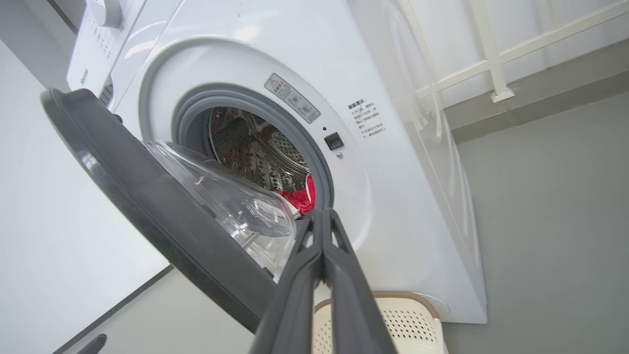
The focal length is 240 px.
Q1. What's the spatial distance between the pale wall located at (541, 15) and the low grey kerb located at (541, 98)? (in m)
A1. 0.285 m

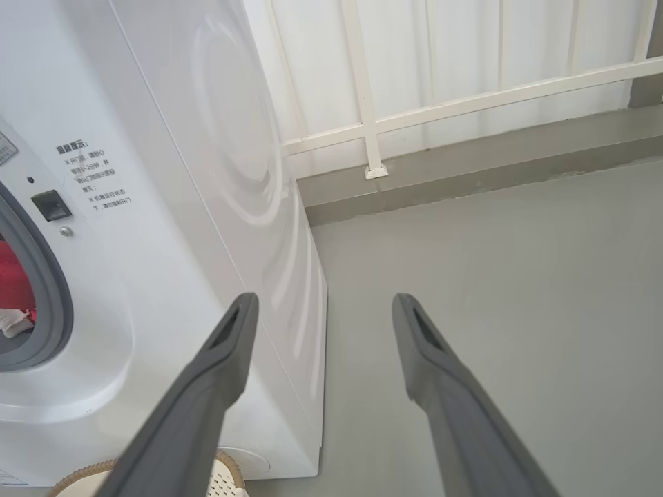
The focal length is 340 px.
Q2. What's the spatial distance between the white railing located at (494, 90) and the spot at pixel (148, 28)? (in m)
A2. 1.033 m

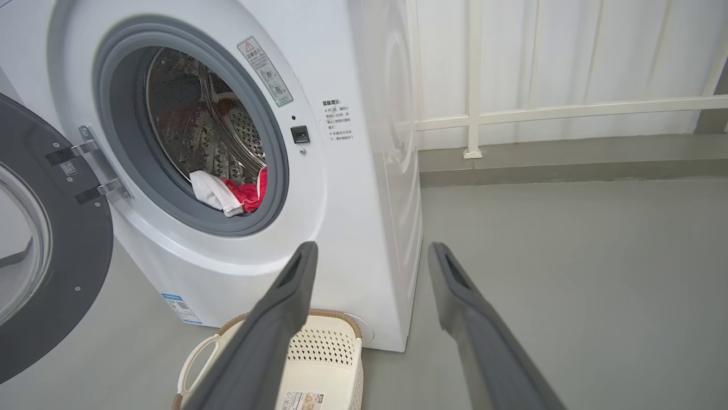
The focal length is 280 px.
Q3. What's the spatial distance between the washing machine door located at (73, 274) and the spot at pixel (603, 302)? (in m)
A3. 1.003 m

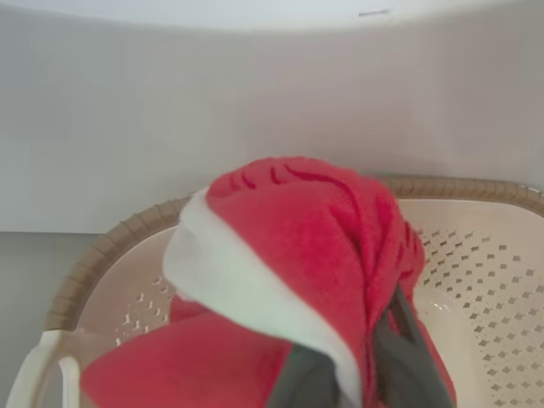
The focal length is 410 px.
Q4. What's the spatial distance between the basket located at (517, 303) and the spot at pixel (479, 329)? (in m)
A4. 0.045 m

